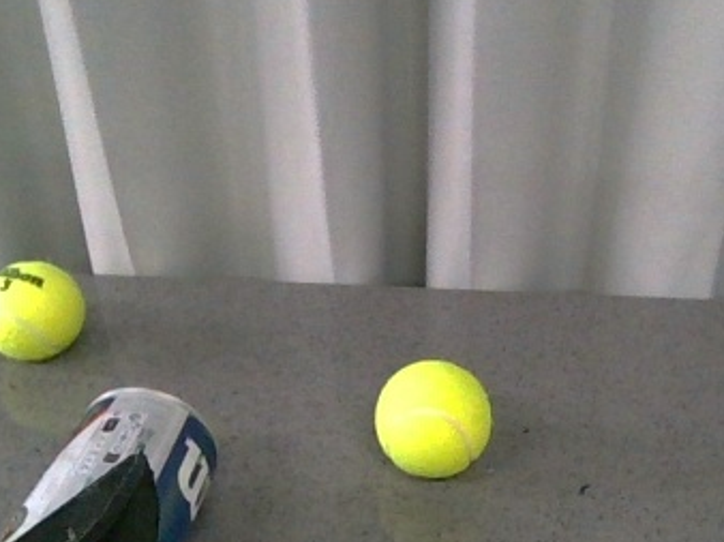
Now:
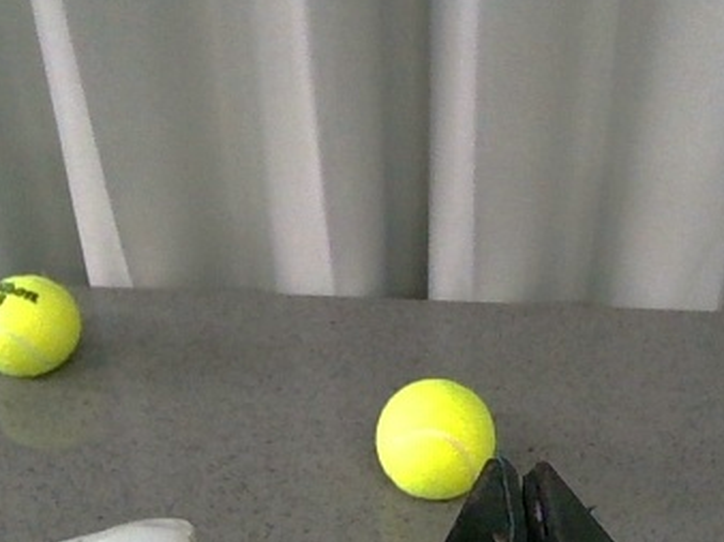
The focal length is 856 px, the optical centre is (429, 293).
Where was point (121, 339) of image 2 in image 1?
[124, 325]
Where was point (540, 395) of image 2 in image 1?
[536, 379]
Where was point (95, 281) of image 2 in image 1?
[98, 269]
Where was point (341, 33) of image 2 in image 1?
[341, 24]
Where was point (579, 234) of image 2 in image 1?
[574, 224]
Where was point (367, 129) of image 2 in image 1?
[366, 119]
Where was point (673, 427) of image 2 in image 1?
[666, 410]
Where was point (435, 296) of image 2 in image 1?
[433, 284]
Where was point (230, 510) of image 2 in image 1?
[232, 489]
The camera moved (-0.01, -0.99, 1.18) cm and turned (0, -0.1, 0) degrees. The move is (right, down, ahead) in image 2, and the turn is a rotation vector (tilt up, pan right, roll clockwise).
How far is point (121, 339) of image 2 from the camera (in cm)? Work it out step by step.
Match in image 1: (124, 325)
Lens distortion: small
With the camera's turn undone = (124, 325) rotated by (0, 0.1, 0) degrees = (126, 325)
Parallax in y = 325 − 339 = -14 px
Pixels from centre = 325 − 293 = 32 px
Depth = (focal length × move down − pixels from centre × move ahead) / parallax = (856 × (-0.99) − 32 × 1.18) / (-14) = (-847.44 − 37.76) / (-14) = -885.2 / (-14) = 63.2 cm
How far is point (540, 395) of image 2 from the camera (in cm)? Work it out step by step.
Match in image 1: (536, 379)
Lens distortion: small
With the camera's turn undone = (536, 379) rotated by (0, 0.1, 0) degrees = (538, 379)
Parallax in y = 379 − 395 = -16 px
Pixels from centre = 379 − 293 = 86 px
Depth = (focal length × move down − pixels from centre × move ahead) / parallax = (856 × (-0.99) − 86 × 1.18) / (-16) = (-847.44 − 101.48) / (-16) = -948.92 / (-16) = 59.3 cm
